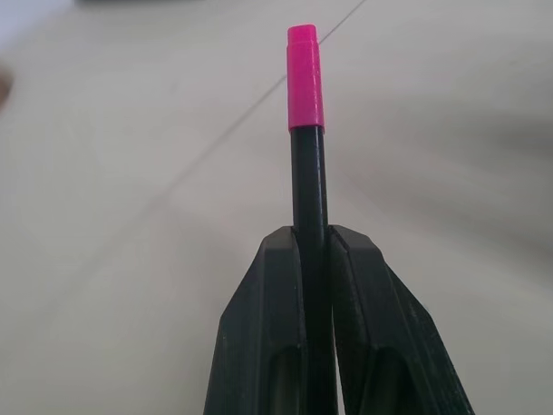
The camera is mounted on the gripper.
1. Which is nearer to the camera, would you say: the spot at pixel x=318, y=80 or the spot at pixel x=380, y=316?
the spot at pixel x=380, y=316
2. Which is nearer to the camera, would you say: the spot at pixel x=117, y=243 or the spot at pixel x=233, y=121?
the spot at pixel x=117, y=243
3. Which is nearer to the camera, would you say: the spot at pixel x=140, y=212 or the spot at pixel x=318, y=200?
the spot at pixel x=318, y=200
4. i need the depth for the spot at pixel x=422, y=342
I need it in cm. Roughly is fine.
around 6 cm
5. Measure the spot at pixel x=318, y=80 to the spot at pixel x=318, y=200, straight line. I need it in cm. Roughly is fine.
around 4 cm
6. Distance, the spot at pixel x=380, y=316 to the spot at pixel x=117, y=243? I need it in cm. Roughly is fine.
around 22 cm
